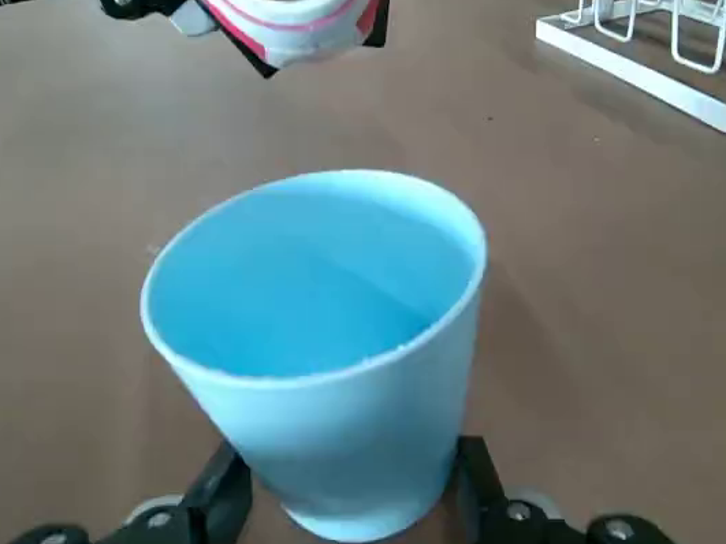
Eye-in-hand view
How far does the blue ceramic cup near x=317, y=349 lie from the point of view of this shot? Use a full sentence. Along the camera's viewing axis, the blue ceramic cup near x=317, y=349 is 0.171 metres out.
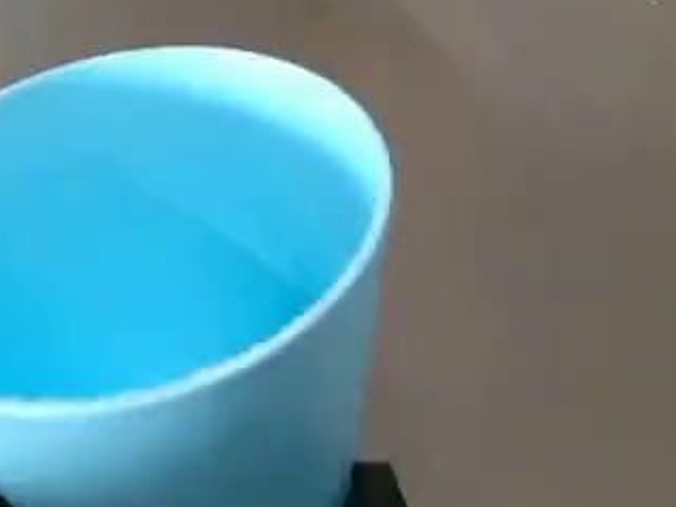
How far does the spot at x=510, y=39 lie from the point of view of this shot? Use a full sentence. Along the camera's viewing axis, the spot at x=510, y=39 is 0.298 metres out.
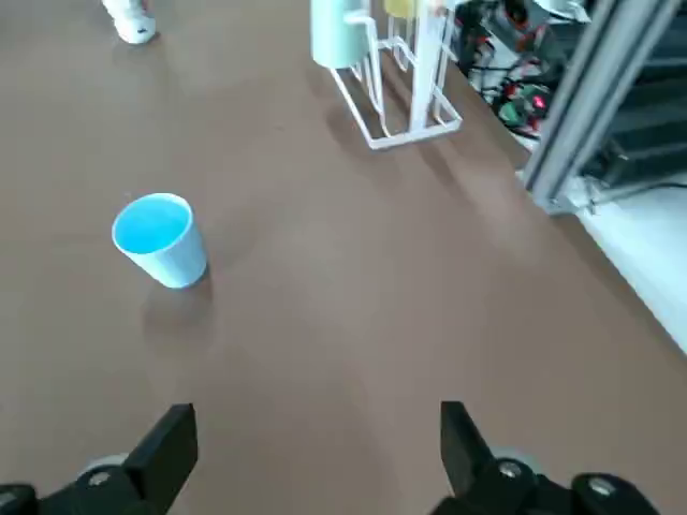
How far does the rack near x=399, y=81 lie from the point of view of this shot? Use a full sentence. Along the camera's viewing axis, the rack near x=399, y=81 is 0.638 metres out.
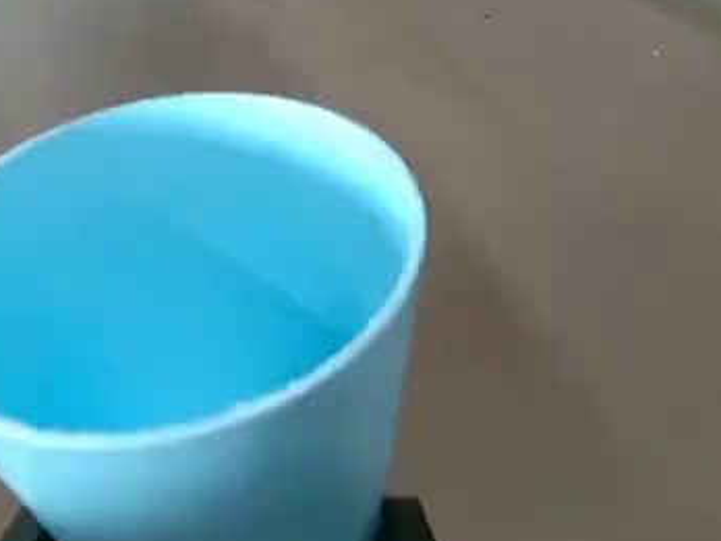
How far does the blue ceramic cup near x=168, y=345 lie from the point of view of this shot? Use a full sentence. Along the camera's viewing axis, the blue ceramic cup near x=168, y=345 is 0.165 metres out.
